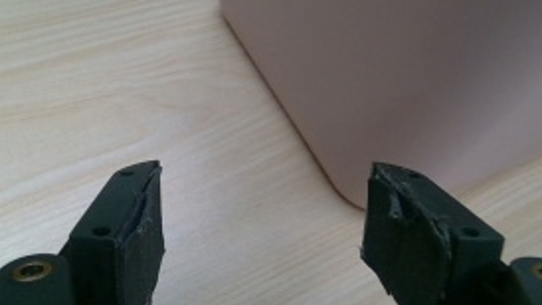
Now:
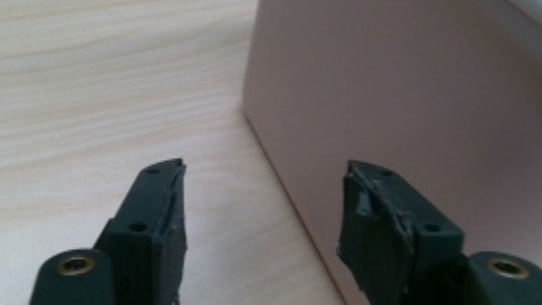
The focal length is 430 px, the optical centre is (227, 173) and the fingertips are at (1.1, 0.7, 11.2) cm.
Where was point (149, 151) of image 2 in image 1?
[125, 56]
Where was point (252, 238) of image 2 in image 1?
[235, 132]
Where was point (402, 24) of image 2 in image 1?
out of view
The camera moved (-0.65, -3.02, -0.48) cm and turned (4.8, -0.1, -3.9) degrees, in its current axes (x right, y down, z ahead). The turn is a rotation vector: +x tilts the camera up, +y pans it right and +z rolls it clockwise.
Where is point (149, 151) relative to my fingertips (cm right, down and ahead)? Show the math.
Match in image 1: (125, 56)
Lens distortion: small
Corrected for the turn = (125, 56) rotated by (-4.8, 0.1, 3.9) degrees = (135, 87)
Disparity in y = 87 - 151 = -64 px
Pixels from centre = 87 - 173 = -86 px
Depth = (focal length · move down - pixels from centre · move ahead) / disparity = (430 · (-3.02) - (-86) · (-0.48)) / (-64) = (-1298.6 - 41.28) / (-64) = -1339.88 / (-64) = 20.9 cm
Right of the camera = (x - centre x) · depth / focal length = (149 - 227) · 20.9 / 430 = -3.8 cm
Down from the camera = (y - centre y) · depth / focal length = (151 - 173) · 20.9 / 430 = -1.1 cm
Offset = (right, down, depth) - fingertips = (-3.8, -1.1, 20.9) - (1.1, 0.7, 11.2) = (-4.9, -1.8, 9.7) cm
Is that point where the fingertips would close? no
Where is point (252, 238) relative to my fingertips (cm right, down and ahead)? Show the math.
Match in image 1: (235, 132)
Lens distortion: small
Corrected for the turn = (235, 132) rotated by (-4.8, 0.1, 3.9) degrees = (237, 169)
Disparity in y = 169 - 238 = -69 px
Pixels from centre = 169 - 173 = -4 px
Depth = (focal length · move down - pixels from centre · move ahead) / disparity = (430 · (-3.02) - (-4) · (-0.48)) / (-69) = (-1298.6 - 1.92) / (-69) = -1300.52 / (-69) = 18.8 cm
Right of the camera = (x - centre x) · depth / focal length = (252 - 227) · 18.8 / 430 = 1.1 cm
Down from the camera = (y - centre y) · depth / focal length = (238 - 173) · 18.8 / 430 = 2.8 cm
Offset = (right, down, depth) - fingertips = (1.1, 2.8, 18.8) - (1.1, 0.7, 11.2) = (0.0, 2.1, 7.6) cm
Is that point where the fingertips would close? no
